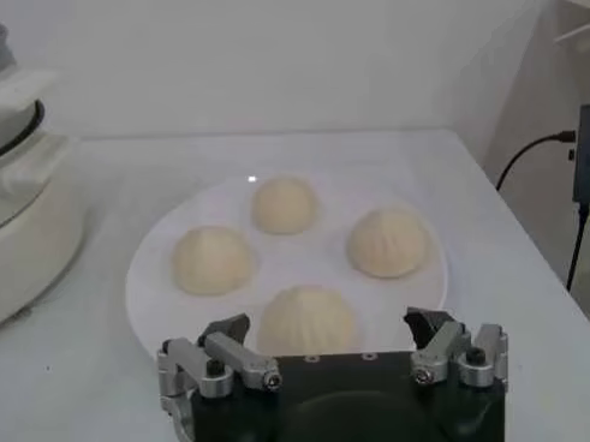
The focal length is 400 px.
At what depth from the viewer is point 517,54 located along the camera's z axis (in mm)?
572

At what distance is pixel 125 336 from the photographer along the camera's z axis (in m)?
0.35

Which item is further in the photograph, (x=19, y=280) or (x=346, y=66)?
(x=346, y=66)

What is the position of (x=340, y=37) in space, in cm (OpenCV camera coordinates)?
(6.7, -26.8, 58.1)

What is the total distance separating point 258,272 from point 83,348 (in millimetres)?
169

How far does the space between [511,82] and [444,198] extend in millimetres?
245

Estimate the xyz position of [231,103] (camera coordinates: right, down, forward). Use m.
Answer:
(-0.105, -0.193, 0.659)

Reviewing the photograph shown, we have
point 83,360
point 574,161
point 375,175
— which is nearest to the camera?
point 83,360

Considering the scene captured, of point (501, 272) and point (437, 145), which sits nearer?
point (501, 272)

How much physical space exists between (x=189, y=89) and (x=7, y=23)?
0.27 meters

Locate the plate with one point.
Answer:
(159, 312)

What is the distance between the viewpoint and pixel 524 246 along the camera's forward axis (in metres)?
0.44

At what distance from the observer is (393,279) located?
15.48 inches

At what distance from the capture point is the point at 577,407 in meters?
0.28

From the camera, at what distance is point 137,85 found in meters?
0.65

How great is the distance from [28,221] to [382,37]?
505mm

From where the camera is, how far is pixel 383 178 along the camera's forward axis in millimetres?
552

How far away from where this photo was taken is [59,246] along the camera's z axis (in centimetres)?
42.9
